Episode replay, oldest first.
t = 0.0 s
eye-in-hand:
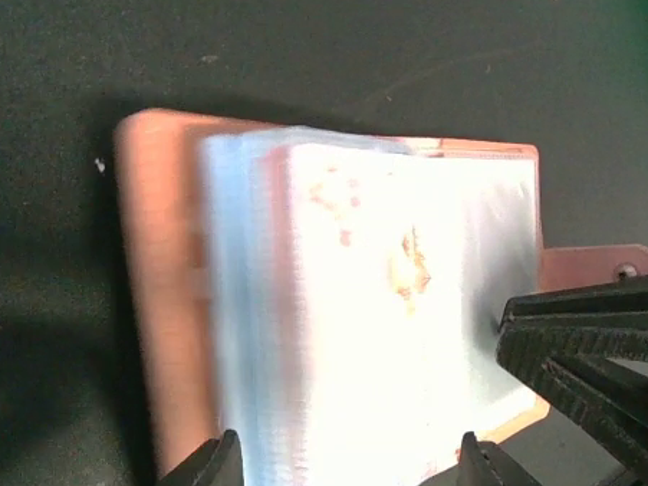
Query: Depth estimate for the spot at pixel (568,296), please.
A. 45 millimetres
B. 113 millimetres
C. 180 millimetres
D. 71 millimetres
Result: C
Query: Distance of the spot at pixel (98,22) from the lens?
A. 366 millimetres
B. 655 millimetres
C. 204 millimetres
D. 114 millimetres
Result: D
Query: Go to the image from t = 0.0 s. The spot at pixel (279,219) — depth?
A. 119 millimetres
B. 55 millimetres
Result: A
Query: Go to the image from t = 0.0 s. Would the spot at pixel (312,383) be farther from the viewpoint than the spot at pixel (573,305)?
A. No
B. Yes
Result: A
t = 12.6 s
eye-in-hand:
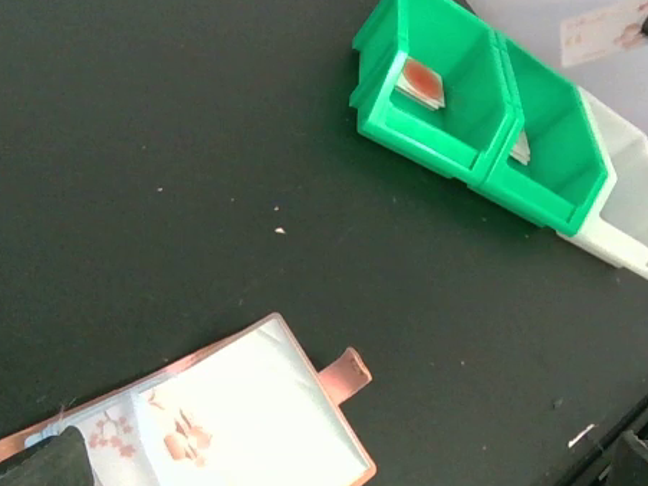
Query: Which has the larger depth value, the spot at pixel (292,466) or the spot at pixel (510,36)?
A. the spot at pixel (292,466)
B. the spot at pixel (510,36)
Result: B
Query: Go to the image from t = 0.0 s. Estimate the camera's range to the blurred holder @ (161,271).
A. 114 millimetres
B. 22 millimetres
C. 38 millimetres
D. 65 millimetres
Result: A
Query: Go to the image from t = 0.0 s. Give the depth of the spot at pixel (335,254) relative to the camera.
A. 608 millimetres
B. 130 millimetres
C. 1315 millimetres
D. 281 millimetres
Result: B
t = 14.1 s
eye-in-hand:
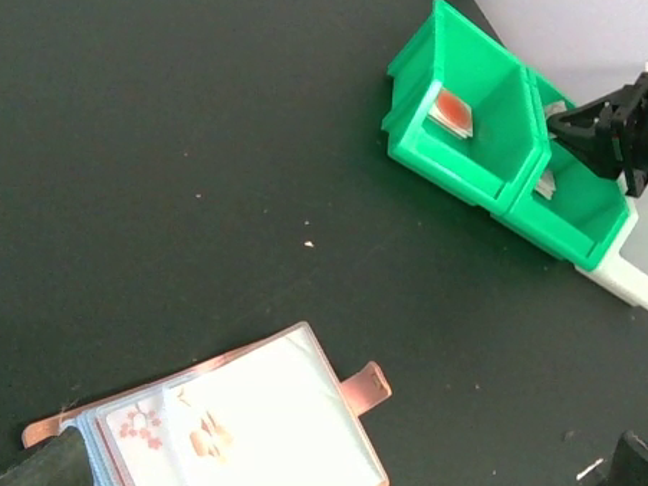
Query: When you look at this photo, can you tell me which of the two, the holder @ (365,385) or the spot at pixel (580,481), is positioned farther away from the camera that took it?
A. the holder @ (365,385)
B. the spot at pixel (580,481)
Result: B
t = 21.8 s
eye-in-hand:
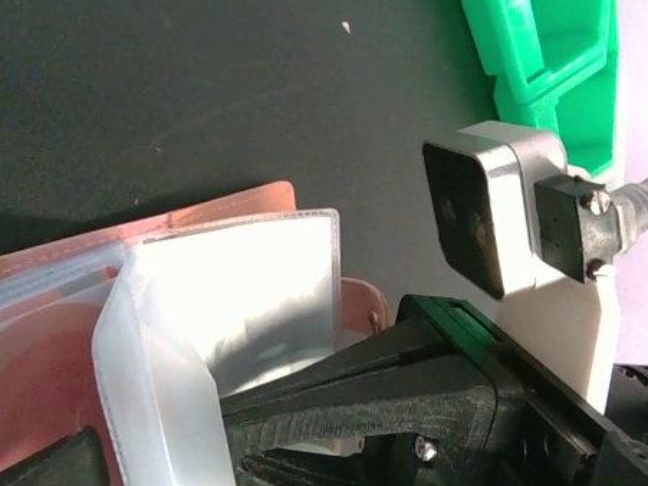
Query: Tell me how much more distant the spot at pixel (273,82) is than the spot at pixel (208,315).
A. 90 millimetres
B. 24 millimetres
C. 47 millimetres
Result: C
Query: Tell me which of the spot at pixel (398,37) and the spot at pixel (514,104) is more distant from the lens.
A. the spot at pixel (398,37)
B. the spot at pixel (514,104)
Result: B
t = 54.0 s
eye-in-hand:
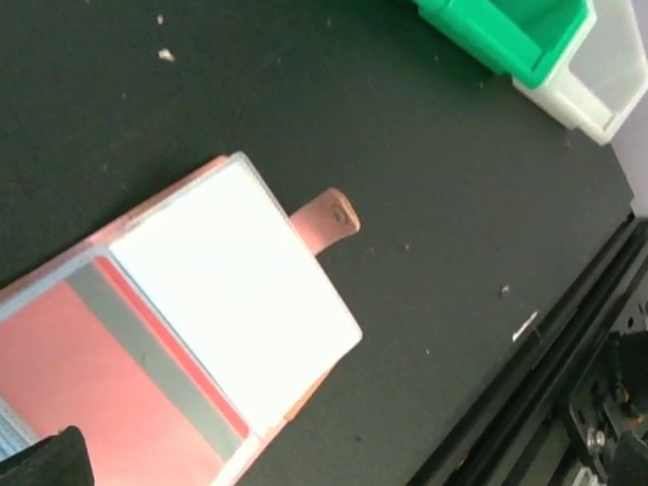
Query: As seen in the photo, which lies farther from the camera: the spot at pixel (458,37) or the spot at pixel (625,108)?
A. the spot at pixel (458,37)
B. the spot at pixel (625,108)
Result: B
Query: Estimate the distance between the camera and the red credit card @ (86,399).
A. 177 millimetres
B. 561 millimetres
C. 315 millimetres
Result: A
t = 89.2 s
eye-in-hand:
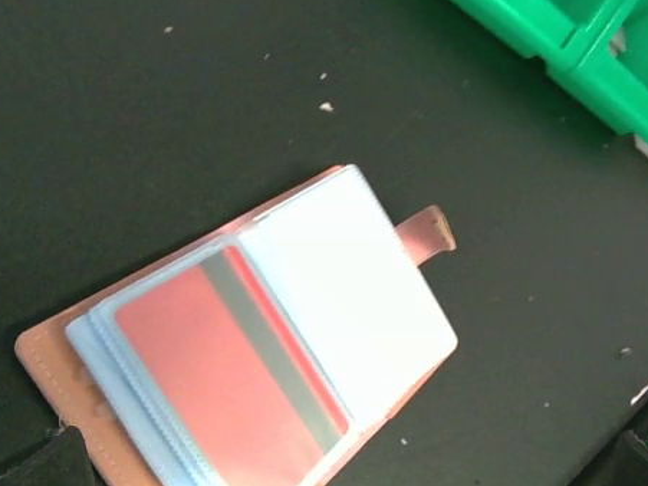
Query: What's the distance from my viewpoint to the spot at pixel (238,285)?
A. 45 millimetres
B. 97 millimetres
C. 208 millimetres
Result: C
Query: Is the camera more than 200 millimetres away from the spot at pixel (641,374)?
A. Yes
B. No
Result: A
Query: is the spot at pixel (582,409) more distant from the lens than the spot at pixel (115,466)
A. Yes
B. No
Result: A
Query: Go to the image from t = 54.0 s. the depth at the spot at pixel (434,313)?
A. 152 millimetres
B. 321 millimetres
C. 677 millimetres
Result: B
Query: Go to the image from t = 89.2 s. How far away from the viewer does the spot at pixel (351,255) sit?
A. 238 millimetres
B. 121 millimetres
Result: A
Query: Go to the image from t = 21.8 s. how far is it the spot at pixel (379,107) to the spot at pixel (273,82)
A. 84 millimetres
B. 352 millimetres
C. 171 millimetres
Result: A
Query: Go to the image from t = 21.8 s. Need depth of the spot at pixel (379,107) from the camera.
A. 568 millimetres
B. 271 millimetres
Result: B
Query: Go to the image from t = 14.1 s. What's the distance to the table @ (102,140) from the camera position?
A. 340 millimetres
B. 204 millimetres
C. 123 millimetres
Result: A
